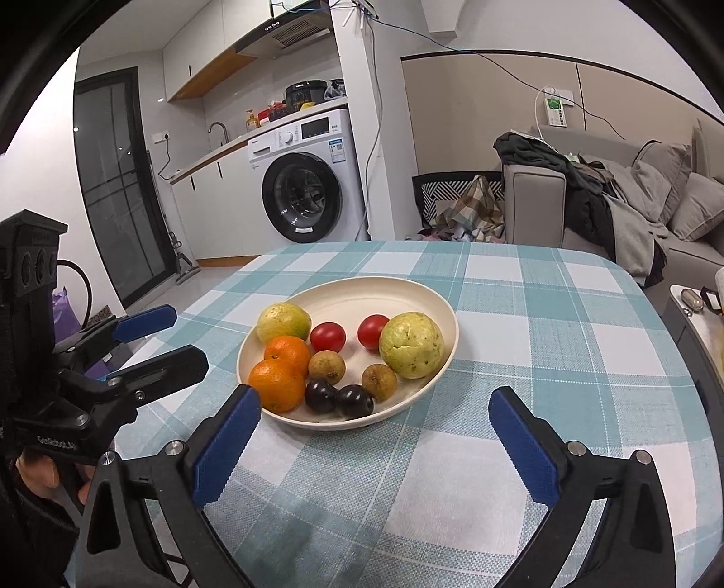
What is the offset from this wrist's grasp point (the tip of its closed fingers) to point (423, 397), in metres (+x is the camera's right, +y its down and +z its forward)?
(0.037, 0.033, 0.080)

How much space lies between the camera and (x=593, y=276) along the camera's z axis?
317 mm

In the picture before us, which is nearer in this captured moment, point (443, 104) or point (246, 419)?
point (246, 419)

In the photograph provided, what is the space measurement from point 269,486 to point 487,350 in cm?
21.7

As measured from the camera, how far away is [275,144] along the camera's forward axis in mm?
1258

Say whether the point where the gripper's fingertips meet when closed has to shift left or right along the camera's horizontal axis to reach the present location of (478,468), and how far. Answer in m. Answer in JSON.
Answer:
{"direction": "right", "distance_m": 0.066}

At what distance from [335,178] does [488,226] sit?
3.002 feet

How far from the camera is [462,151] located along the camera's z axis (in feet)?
5.067

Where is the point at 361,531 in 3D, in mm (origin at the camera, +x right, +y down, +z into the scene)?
(-8, 131, 125)

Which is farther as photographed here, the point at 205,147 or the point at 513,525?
the point at 205,147

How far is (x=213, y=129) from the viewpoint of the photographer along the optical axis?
6.489ft

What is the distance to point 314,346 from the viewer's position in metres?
0.256

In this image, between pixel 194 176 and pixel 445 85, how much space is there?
1999 mm

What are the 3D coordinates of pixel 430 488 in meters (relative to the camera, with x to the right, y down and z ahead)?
(0.034, 0.112, 0.145)

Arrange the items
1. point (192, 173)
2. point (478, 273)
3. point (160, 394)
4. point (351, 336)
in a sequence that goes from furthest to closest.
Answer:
point (192, 173), point (478, 273), point (351, 336), point (160, 394)

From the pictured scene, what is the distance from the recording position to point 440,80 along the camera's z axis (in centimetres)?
129.4

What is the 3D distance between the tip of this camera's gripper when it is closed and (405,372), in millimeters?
79

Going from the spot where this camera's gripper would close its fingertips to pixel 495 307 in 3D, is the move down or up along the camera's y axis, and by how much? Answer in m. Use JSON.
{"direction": "up", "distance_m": 0.040}

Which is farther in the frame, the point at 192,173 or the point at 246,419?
the point at 192,173

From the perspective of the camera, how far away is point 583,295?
287 millimetres

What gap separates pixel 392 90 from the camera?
3.836ft

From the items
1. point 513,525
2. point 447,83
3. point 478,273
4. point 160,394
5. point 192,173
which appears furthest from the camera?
point 192,173

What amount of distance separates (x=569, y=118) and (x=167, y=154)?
128.18 inches

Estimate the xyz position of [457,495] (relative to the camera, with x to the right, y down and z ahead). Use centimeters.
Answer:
(5.0, 11.4, 13.7)

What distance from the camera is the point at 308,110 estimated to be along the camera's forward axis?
1.122 m

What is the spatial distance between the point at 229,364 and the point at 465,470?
0.847 feet

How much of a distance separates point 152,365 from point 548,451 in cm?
14.9
